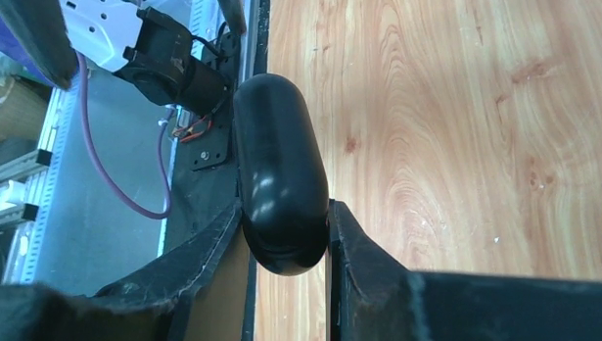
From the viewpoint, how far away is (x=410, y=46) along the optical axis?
41.6 centimetres

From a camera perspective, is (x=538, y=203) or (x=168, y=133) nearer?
(x=538, y=203)

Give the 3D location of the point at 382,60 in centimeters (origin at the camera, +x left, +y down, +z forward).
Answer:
(-8.4, -11.4, 43.1)

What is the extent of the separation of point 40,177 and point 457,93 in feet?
2.604

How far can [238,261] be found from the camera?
0.111 metres

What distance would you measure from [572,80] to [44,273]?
2.548ft

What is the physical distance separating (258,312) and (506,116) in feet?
0.963

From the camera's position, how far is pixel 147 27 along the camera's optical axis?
44.1 cm

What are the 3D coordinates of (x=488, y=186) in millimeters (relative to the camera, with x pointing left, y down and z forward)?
(-149, 13, 333)

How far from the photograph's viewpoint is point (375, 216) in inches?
15.08

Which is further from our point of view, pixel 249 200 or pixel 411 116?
pixel 411 116

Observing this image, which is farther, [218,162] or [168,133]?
[168,133]

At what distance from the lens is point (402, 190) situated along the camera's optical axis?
37.5 centimetres

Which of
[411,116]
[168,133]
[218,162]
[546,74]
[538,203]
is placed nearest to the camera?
[538,203]

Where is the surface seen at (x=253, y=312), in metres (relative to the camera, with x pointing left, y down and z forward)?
(0.049, 0.144, 0.430)

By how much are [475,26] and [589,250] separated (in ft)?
0.696

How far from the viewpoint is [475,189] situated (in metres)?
0.339

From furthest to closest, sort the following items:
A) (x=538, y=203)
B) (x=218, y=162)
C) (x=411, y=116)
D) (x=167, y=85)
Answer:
1. (x=218, y=162)
2. (x=167, y=85)
3. (x=411, y=116)
4. (x=538, y=203)

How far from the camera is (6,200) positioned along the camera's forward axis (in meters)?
0.831

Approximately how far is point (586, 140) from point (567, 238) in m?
0.073

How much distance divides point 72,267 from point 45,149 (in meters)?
0.325

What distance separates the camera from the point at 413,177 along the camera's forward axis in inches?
14.67

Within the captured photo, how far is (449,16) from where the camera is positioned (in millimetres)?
399
